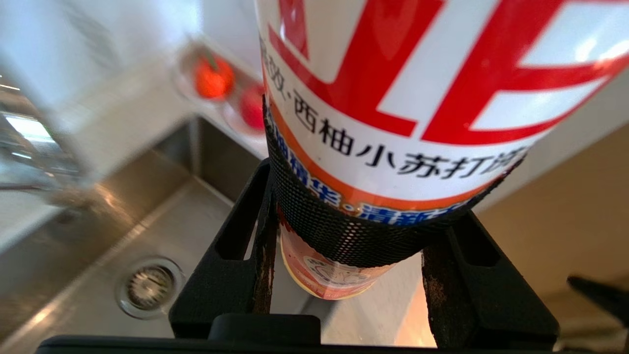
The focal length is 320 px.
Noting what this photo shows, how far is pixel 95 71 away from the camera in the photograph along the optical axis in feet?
1.642

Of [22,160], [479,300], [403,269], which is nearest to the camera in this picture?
[479,300]

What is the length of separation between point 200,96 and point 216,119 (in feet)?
0.175

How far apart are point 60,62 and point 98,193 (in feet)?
0.656

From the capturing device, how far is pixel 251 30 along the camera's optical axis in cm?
56.9

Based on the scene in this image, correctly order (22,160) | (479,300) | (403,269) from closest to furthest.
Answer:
(479,300) → (22,160) → (403,269)

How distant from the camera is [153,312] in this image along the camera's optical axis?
60.7 centimetres

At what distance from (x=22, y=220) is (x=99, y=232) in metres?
0.135

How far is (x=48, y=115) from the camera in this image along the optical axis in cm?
48.0

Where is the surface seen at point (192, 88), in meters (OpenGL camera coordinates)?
(-0.248, 0.184, -0.640)

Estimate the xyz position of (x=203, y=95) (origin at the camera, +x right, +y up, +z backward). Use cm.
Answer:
(-21.8, 16.4, -61.9)

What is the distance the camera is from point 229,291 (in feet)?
0.259

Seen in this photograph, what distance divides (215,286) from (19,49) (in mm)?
501

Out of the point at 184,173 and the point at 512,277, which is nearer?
the point at 512,277

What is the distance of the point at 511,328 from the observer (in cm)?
7.0

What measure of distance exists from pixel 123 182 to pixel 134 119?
0.119 m

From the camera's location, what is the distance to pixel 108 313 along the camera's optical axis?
583 millimetres

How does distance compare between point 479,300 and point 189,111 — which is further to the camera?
point 189,111

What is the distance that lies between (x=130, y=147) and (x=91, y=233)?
0.164 meters

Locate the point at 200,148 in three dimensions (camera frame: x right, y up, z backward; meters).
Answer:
(-0.247, 0.067, -0.683)

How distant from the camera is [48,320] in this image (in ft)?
1.803

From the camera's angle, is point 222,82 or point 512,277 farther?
point 222,82

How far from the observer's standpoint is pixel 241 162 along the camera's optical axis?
2.100 feet
